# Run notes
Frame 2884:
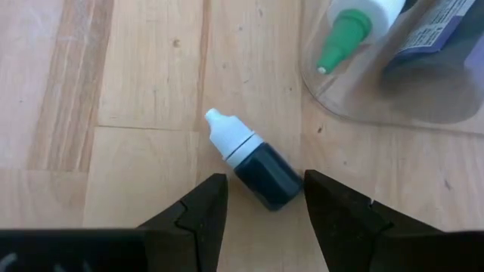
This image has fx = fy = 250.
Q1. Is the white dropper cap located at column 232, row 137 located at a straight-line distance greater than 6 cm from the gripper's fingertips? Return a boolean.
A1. false

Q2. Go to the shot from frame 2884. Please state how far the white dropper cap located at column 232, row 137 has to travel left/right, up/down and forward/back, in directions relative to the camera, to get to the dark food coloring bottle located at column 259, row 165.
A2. right 1.1 cm, down 1.1 cm, back 0.2 cm

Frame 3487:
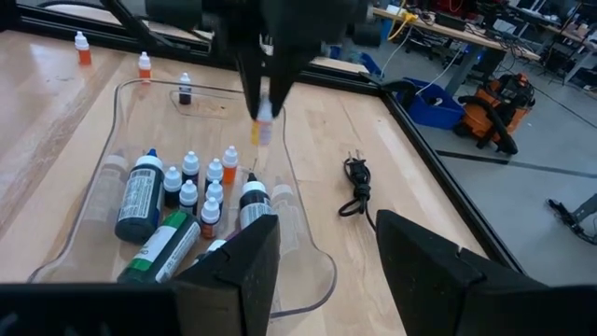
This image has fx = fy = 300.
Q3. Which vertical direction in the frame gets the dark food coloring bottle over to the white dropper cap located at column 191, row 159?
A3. up

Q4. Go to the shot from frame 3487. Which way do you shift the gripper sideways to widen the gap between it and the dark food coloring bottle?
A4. right

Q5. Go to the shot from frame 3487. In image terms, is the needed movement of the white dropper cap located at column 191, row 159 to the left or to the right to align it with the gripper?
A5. right

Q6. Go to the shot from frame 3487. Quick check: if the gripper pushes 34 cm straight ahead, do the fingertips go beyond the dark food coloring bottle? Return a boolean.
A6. true

